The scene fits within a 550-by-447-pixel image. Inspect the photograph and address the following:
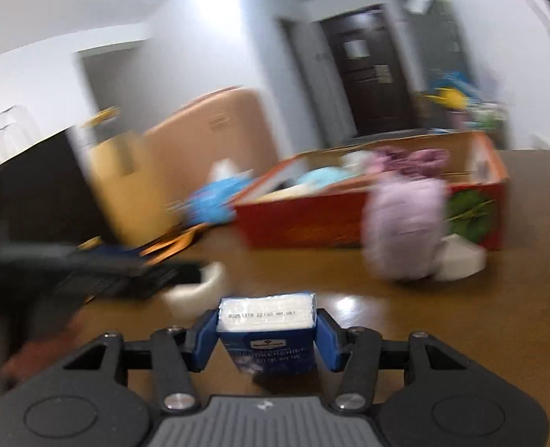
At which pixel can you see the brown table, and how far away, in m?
(461,317), 0.177 m

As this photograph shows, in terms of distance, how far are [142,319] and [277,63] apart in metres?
3.19

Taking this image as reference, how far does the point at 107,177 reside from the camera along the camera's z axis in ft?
1.78

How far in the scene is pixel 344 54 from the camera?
403.3 cm

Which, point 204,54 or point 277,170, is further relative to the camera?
point 204,54

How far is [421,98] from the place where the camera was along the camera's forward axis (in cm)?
359.9

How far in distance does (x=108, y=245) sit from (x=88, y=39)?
3.25 meters

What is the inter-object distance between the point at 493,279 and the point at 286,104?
308.0 centimetres

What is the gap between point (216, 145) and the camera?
1.980ft

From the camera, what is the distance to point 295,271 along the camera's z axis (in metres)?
0.31

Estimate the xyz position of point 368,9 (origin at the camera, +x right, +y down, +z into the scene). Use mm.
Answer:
(1454, -3344, 3430)

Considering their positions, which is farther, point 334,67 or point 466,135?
point 334,67

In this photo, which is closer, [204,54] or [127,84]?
[204,54]

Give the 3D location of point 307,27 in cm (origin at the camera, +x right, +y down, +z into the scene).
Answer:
(52.2, -305.2, 376.1)

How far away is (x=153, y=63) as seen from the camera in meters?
3.08

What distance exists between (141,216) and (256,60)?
8.354ft

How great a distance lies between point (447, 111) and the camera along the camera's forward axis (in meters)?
2.29

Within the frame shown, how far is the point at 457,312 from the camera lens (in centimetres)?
18.4

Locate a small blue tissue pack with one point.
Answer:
(266,337)
